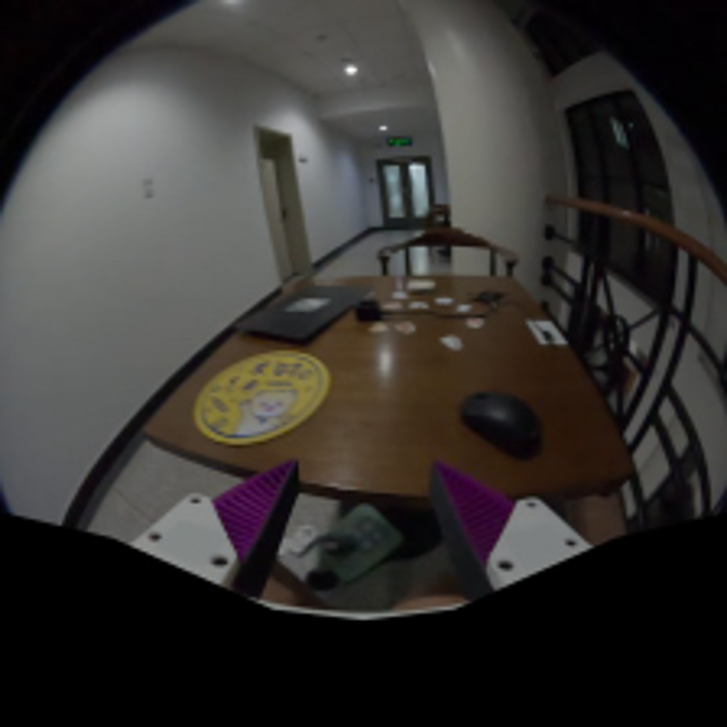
whats closer to the camera the spot at [494, 397] or the spot at [251, 426] Answer: The spot at [494, 397]
Is the spot at [468, 559] nearer the camera than the spot at [335, 550] is? Answer: Yes
depth of the spot at [530, 206]
Report lengths in centimeters. Answer: 119.3cm
please estimate depth for the spot at [527, 465]
Report lengths in centimeters. Answer: 25.2cm
need distance the spot at [494, 397] to the spot at [530, 206]
Report lengths in centimeters. Answer: 149.0cm
In this picture, how far from the camera is the spot at [290, 157] (centimeters)? Answer: 293.7cm
What is the Euclidean distance between the spot at [251, 426] and the spot at [290, 157] (centimeters)? Answer: 390.3cm
